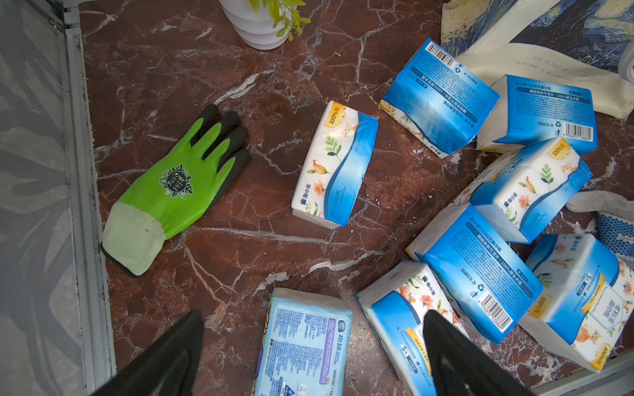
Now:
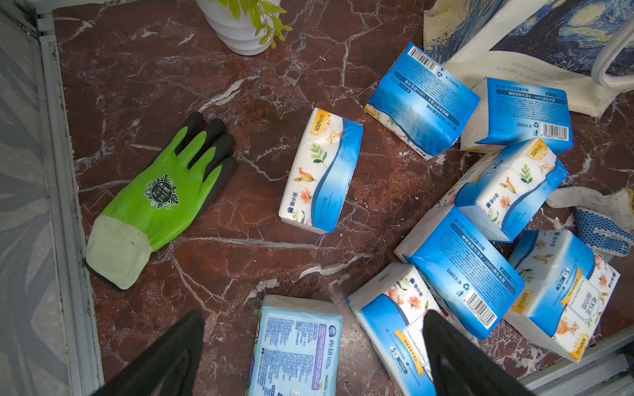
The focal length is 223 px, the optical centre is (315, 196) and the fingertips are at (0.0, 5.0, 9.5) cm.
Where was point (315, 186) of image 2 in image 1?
[328, 179]
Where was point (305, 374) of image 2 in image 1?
[313, 368]
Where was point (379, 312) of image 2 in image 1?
[390, 309]
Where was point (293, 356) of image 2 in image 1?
[301, 349]
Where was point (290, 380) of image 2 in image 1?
[298, 373]
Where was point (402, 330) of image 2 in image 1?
[413, 328]
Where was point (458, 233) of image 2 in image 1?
[473, 232]
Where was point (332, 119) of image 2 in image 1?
[347, 112]
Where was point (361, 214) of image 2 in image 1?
[373, 210]
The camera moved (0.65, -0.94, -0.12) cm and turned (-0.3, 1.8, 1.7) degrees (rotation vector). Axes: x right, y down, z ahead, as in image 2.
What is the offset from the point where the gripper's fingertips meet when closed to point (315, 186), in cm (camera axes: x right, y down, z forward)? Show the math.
Match in image 1: (328, 179)
Lens distortion: small
Corrected for the turn = (328, 179) rotated by (0.3, -1.8, -1.7) degrees = (320, 178)
Shift in y = 178 − 186 = -8 px, too small to triangulate
Depth ≈ 25.5 cm
Right of the camera = (x − centre x) × depth / focal length = (315 − 315) × 25.5 / 223 = 0.0 cm
Down from the camera = (y − centre y) × depth / focal length = (186 − 196) × 25.5 / 223 = -1.1 cm
From the fingertips = (right, down, depth) − fingertips = (0.0, -1.1, 25.5) − (0.0, 5.0, 9.5) = (0.0, -6.1, 16.0) cm
Would the fingertips close on that exact spot? no
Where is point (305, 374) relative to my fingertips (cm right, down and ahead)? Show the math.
Match in image 1: (313, 368)
Lens distortion: small
Corrected for the turn = (313, 368) rotated by (0.3, -1.8, -1.7) degrees = (311, 366)
Shift in y = 366 − 374 = -8 px, too small to triangulate
Depth ≈ 25.0 cm
Right of the camera ≈ -1.1 cm
Down from the camera ≈ 18.7 cm
From the fingertips = (right, down, depth) − fingertips = (-1.1, 18.7, 25.0) − (0.0, 5.0, 9.5) = (-1.1, 13.7, 15.5) cm
Would the fingertips close on that exact spot? no
